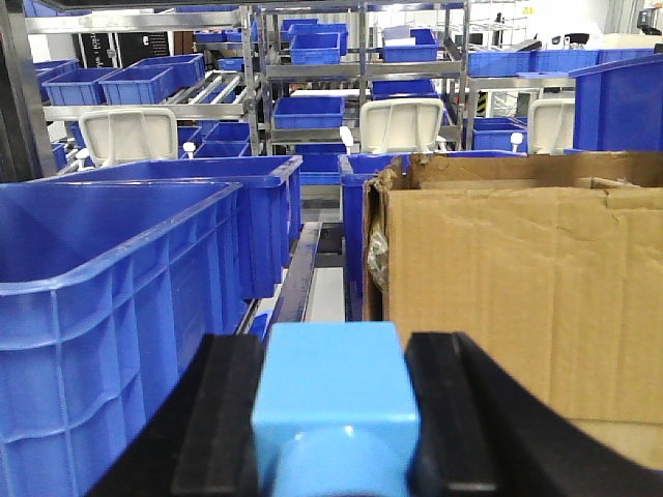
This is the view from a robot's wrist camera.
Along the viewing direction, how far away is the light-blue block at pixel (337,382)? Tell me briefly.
The estimated depth of the light-blue block at pixel (337,382) from the camera is 93 mm.
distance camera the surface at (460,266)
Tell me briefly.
The surface at (460,266) sits 337 mm from the camera.
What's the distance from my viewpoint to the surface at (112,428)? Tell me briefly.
The z-distance from the camera to the surface at (112,428) is 298 mm.
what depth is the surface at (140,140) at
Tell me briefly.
The z-distance from the camera to the surface at (140,140) is 2319 mm.
